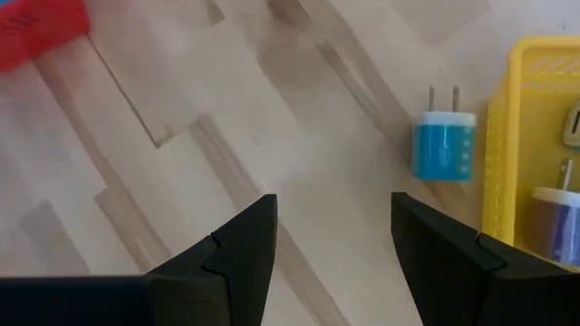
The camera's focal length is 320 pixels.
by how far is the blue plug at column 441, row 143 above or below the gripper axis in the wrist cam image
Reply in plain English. It's 5 mm up.
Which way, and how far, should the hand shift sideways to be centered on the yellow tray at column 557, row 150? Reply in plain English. Around 127 mm right.
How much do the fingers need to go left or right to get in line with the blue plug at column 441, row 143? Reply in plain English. 56 mm right.
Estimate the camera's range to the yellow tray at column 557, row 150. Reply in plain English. That's 177 mm.
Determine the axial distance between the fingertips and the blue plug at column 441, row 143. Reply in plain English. 58 mm forward.
